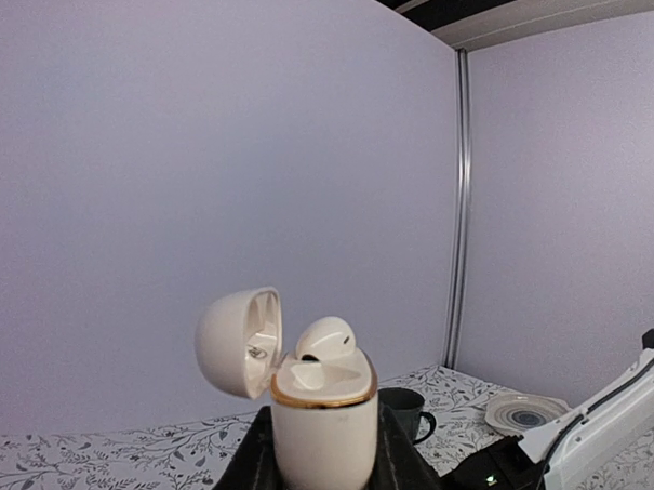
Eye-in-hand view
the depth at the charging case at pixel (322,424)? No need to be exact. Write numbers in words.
sixty-one millimetres
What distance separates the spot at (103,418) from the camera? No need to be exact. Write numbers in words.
five hundred two millimetres
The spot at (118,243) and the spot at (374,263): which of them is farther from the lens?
the spot at (374,263)
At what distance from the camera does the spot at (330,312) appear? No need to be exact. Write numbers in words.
seven hundred sixty millimetres
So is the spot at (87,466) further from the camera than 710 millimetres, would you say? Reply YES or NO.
NO
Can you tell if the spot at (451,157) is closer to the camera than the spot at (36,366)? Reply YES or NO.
NO
